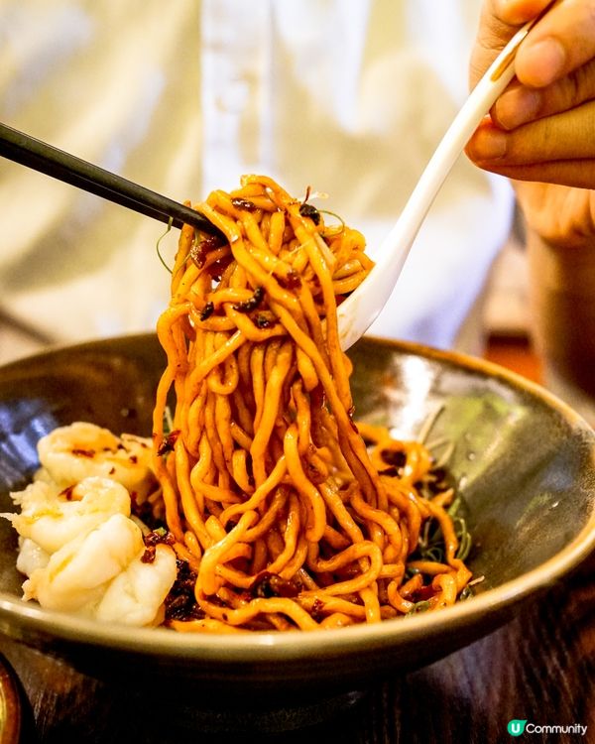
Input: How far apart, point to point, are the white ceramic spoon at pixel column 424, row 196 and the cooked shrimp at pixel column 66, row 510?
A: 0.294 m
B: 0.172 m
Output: B
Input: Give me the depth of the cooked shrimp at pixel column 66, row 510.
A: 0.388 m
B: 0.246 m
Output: A
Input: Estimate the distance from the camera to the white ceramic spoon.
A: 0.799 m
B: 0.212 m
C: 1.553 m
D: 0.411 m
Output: D
